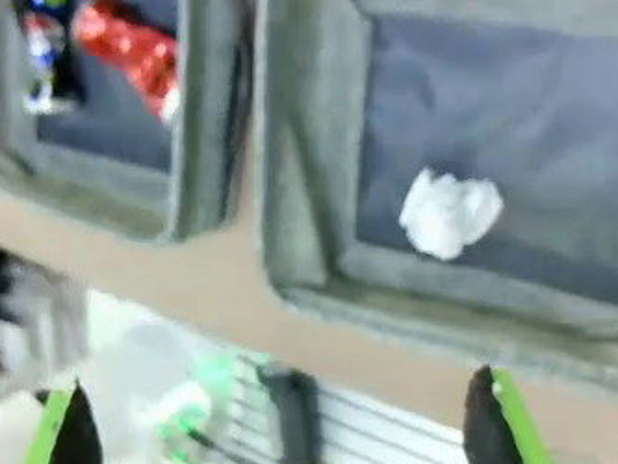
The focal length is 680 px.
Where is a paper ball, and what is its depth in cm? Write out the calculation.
Location: (450, 214)
Opposite edges: (407, 196), (489, 230)
Apparent size = √((489 - 407)² + (230 - 196)²) = 89 px
Physical size ≈ 5.6 cm
Distance from the camera = focal length · physical size / apparent size = 680 · 5.6 / 89 = 42.8 cm
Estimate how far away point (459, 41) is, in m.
0.397
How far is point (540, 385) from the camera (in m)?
0.423
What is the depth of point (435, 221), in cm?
40.9
